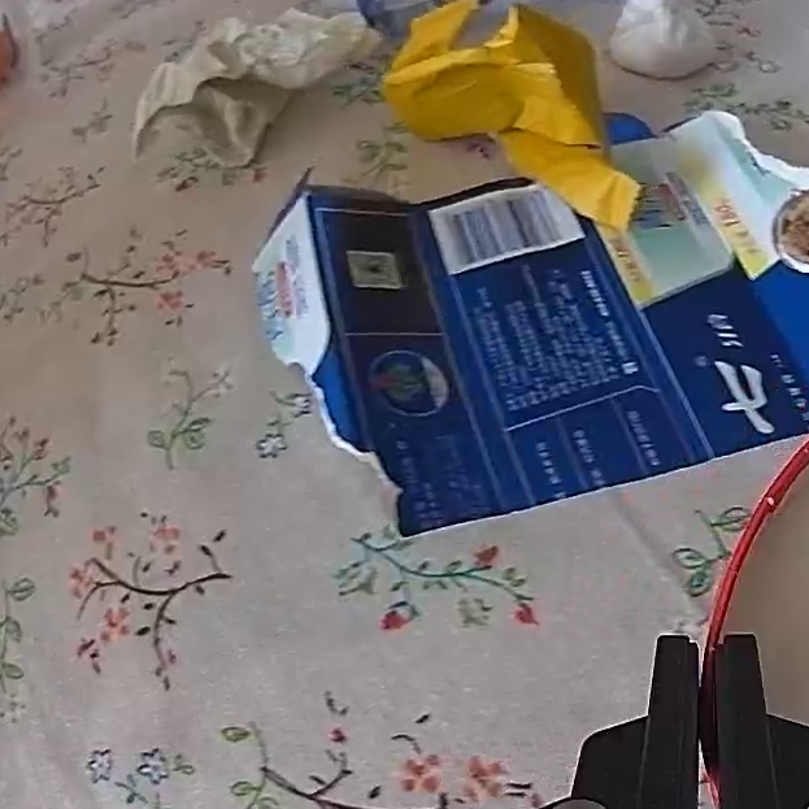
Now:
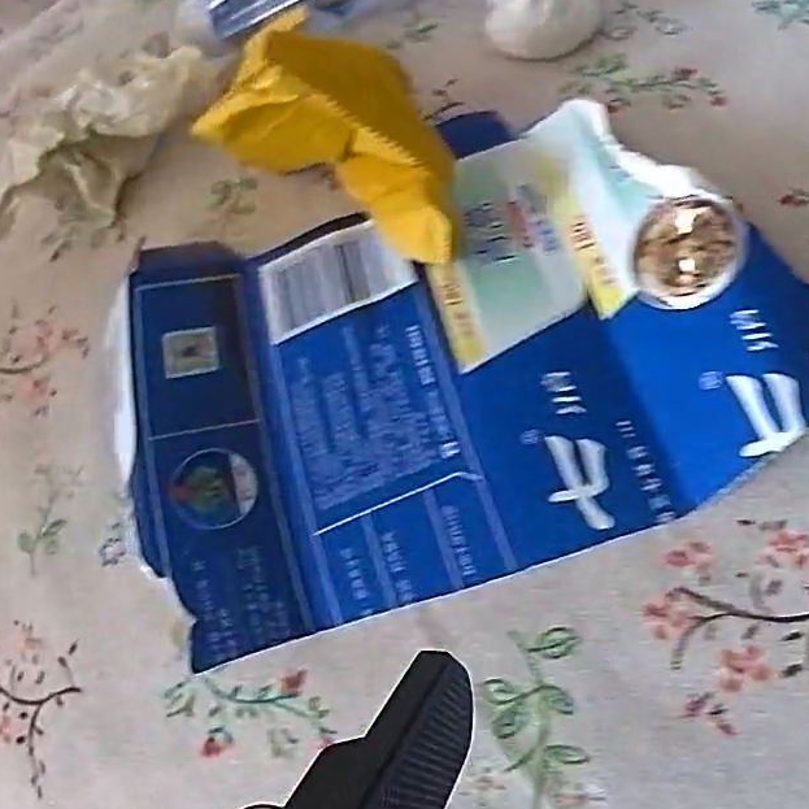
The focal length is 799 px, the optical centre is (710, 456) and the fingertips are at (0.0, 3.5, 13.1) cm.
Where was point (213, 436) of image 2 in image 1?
[404, 341]
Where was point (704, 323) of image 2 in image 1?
out of view
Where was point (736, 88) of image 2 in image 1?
out of view
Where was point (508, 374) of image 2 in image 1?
[675, 313]
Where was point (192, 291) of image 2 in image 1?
[369, 221]
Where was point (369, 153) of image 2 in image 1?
[530, 130]
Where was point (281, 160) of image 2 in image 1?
[438, 126]
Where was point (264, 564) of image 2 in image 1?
[461, 450]
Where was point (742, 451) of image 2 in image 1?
out of view
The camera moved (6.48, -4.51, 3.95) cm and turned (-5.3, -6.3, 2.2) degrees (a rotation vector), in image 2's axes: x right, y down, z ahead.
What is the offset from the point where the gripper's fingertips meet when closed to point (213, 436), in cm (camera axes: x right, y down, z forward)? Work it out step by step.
Match in image 1: (404, 341)
Lens distortion: too large to triangulate
Depth ≈ 18.0 cm
Right of the camera ≈ -13.0 cm
Down from the camera ≈ -0.5 cm
Offset = (right, down, depth) - fingertips = (-13.0, -0.5, 18.0) - (0.0, 3.5, 13.1) = (-13.0, -4.0, 4.9) cm
Would the fingertips close on that exact spot? no
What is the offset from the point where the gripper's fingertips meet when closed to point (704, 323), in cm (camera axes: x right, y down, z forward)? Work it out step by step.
Match in image 1: out of view, so can't triangulate
Depth ≈ 19.0 cm
Right of the camera = (x - centre x) · depth / focal length = (704 - 710) · 19.0 / 799 = -0.1 cm
Down from the camera = (y - centre y) · depth / focal length = (323 - 456) · 19.0 / 799 = -3.2 cm
Offset = (right, down, depth) - fingertips = (-0.1, -3.2, 19.0) - (0.0, 3.5, 13.1) = (-0.1, -6.7, 5.9) cm
Would the fingertips close on that exact spot? no
